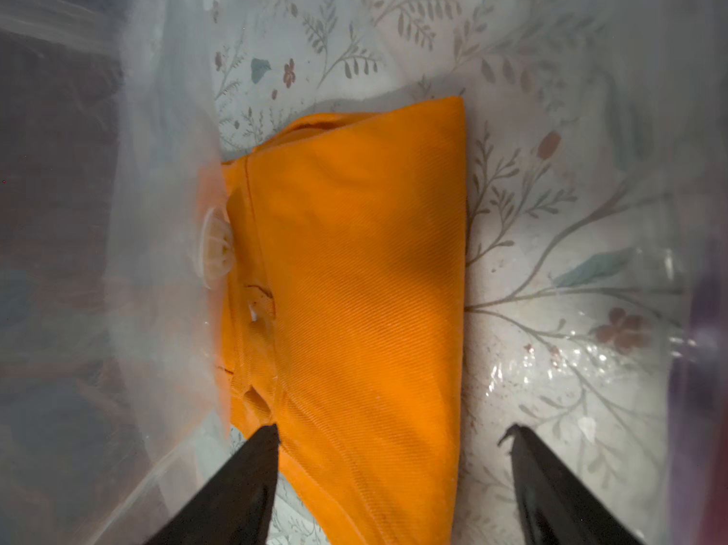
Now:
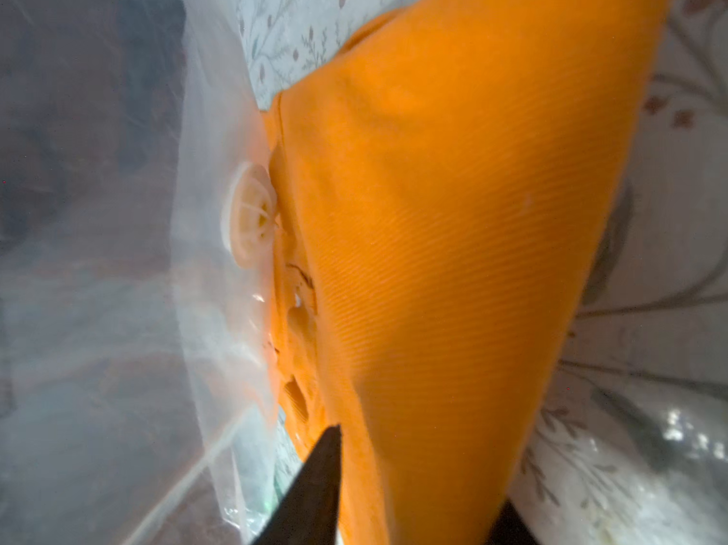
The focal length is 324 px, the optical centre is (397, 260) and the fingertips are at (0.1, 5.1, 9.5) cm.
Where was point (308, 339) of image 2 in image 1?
[268, 341]
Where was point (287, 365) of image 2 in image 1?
[243, 378]
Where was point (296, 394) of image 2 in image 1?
[255, 398]
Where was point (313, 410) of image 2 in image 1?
[274, 403]
